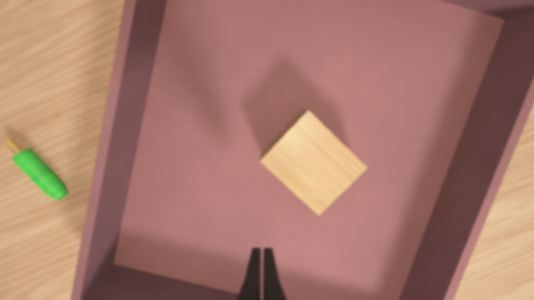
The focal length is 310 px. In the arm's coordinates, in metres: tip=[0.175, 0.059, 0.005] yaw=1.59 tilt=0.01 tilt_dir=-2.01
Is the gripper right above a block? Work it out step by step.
Block: at (311, 162)
Going straight down, the gripper lands at: (263, 215)
Error right in the image ≈ 0.025 m
Error up in the image ≈ 0.042 m
Image right, in the arm's axes = (cos(yaw), sin(yaw)) = (cos(1.59), sin(1.59)) = (-0.019, 1.000)
Image up, in the arm's axes = (-sin(yaw), cos(yaw)) = (-1.000, -0.019)
Move = error right × image right + error up × image up = 0.025 × (-0.019, 1.000) + 0.042 × (-1.000, -0.019) = (-0.042, 0.024) m
New position = tip + move = (0.175, 0.059) + (-0.042, 0.024) = (0.133, 0.083) m
Length of the move = √((-0.042)² + 0.024²) = 0.048 m
Lined up (within 0.02 m)? 0.048 ≥ 0.02, so no
